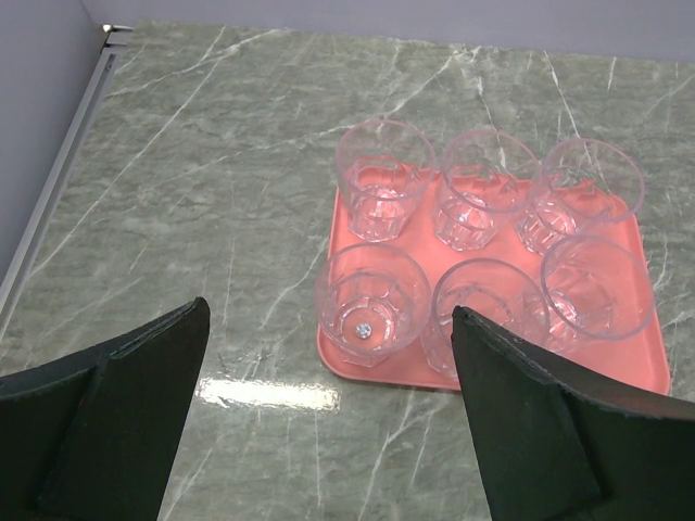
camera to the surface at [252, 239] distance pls approx. 42 centimetres
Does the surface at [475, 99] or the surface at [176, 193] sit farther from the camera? the surface at [475, 99]
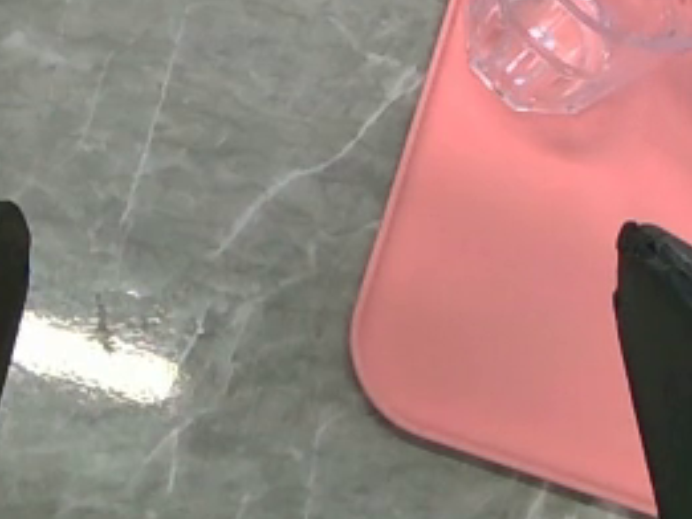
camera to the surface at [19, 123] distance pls approx. 37 centimetres
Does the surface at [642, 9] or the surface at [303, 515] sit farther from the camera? the surface at [642, 9]
